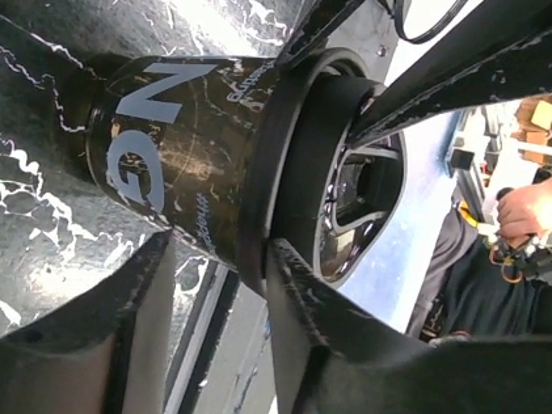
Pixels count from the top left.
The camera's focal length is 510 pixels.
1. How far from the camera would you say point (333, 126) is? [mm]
144
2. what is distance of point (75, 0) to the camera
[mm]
178
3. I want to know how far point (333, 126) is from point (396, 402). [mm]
104
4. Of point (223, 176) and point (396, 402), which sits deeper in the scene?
point (223, 176)
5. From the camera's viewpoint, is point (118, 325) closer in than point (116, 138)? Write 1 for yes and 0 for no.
1
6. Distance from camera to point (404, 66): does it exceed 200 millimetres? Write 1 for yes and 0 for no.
1
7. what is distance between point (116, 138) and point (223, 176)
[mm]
53
